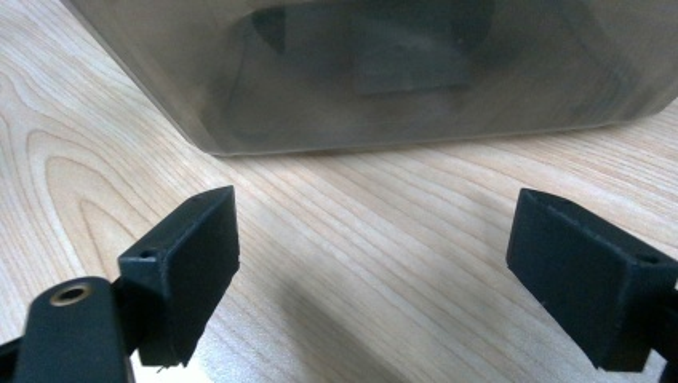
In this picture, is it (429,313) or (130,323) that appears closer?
(130,323)

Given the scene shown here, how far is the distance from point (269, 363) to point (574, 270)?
0.282 ft

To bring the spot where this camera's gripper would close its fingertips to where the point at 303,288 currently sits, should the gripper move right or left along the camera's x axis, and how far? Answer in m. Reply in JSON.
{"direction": "left", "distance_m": 0.021}

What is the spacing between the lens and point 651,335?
0.204ft

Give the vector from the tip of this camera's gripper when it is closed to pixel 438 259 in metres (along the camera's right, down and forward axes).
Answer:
(0.025, 0.016, 0.004)

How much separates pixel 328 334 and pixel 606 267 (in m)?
0.075

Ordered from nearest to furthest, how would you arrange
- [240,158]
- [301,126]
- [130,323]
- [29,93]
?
[130,323]
[301,126]
[240,158]
[29,93]

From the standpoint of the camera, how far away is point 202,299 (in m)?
0.073

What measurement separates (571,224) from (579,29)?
4.3 cm

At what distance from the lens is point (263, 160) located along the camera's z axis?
150 millimetres

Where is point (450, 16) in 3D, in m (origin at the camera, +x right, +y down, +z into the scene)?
(0.024, -0.037, 0.073)

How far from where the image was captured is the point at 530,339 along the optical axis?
0.100 meters

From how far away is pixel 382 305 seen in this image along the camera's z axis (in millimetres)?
111

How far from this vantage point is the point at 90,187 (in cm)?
15.5

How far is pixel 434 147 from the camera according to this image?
142 mm

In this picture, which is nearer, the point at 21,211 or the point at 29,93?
the point at 21,211

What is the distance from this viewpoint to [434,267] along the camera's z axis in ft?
0.378

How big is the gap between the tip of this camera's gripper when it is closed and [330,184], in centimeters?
3.0

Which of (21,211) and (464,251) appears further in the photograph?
(21,211)

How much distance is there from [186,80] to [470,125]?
0.094 metres

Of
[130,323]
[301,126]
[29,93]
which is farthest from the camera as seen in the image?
[29,93]

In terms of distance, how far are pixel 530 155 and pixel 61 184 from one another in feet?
0.667

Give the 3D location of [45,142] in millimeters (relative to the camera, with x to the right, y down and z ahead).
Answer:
(-149, -25, 176)

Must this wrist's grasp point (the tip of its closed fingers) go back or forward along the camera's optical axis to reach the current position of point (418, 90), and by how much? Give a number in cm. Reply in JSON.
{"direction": "back", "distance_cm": 2.0}

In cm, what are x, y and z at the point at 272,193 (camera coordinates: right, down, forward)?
(-2.6, 0.1, 14.0)

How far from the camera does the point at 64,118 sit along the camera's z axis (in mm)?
184

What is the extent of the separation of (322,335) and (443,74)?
8.4cm
